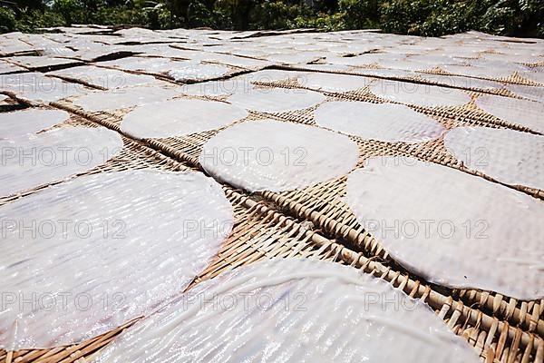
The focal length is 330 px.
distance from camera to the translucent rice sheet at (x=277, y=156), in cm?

69.0 cm from the camera.

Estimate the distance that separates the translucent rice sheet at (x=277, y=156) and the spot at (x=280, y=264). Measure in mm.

approx 269 mm

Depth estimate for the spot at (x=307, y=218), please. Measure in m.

Its depth is about 0.550 m.

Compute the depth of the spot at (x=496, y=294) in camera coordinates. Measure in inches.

The depth is 17.1 in.

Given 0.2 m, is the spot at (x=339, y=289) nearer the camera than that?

no

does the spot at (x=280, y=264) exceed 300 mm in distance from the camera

yes

